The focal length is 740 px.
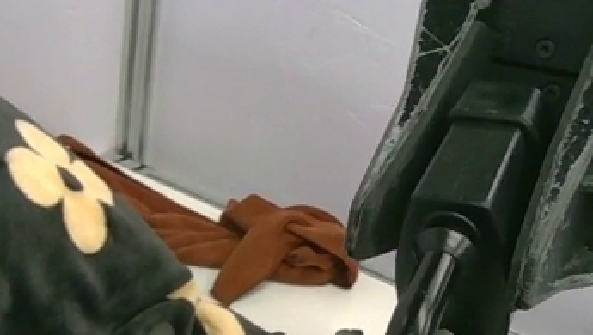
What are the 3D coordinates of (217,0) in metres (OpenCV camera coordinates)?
(-0.088, -0.194, 0.928)

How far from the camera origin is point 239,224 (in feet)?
2.62

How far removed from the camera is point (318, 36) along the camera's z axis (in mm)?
873

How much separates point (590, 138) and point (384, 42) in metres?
0.69

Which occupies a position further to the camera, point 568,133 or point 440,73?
point 440,73

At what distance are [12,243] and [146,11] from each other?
0.51 meters

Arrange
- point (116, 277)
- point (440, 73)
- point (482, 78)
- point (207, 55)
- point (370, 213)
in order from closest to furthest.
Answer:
point (370, 213)
point (440, 73)
point (482, 78)
point (116, 277)
point (207, 55)

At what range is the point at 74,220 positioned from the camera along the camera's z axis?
568mm

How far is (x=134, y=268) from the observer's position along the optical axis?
614 mm

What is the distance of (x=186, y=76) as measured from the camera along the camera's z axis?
3.214 ft

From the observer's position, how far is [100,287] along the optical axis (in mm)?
583

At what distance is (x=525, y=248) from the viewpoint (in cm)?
13.7

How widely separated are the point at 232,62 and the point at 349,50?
0.16m

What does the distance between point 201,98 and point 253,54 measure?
0.10 metres

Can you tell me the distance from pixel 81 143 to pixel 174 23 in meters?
0.18

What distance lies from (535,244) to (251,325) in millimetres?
569

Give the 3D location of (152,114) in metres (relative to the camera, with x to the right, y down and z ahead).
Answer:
(-0.183, -0.067, 1.024)

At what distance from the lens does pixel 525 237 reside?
139mm

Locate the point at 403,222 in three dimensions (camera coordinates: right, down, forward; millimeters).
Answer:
(24, 12, 164)

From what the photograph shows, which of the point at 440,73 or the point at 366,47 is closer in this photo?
the point at 440,73

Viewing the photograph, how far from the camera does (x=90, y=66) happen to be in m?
0.95

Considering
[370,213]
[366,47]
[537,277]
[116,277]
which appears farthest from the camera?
[366,47]

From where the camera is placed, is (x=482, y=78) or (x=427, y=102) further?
(x=482, y=78)
